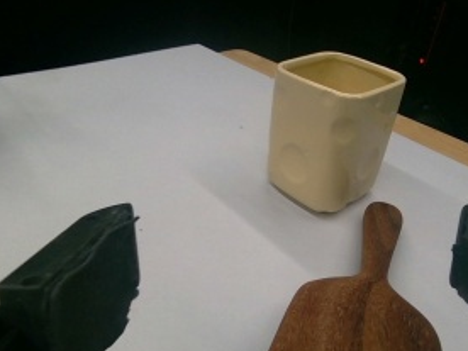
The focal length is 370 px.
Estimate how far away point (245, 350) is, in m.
0.214
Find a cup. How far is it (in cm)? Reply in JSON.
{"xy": [329, 133], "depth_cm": 26.2}
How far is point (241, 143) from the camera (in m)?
0.406
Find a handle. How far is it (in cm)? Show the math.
Location: (384, 217)
Edges: (364, 237), (395, 245)
Span in pixels = √((395 − 364)² + (245 − 237)²) = 32 px
Physical span ≈ 2.2 cm
Depth = focal length × physical span / span in pixels = 370 × 2.2 / 32 = 25.4 cm
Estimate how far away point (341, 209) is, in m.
0.323
